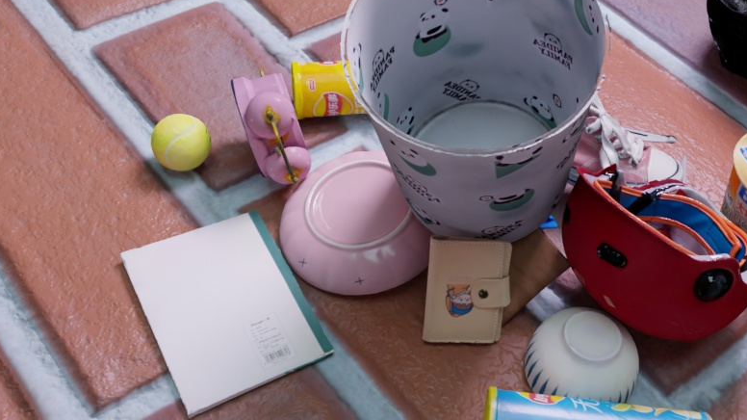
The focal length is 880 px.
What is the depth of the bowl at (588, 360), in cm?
88.9
